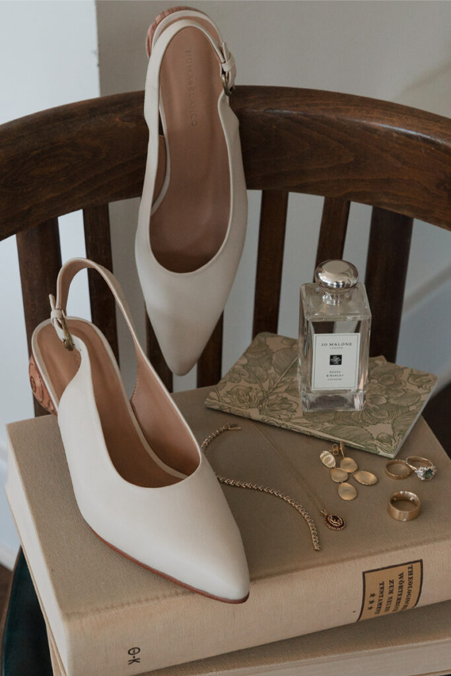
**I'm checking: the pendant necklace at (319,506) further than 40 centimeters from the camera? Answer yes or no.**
Yes

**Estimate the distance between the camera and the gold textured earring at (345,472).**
Roughly 81.4 centimeters from the viewpoint.

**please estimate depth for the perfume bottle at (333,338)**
84.1 centimeters, roughly.

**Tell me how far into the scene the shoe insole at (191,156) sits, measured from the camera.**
Approximately 91.6 centimeters.

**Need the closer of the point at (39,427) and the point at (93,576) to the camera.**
The point at (93,576) is closest.

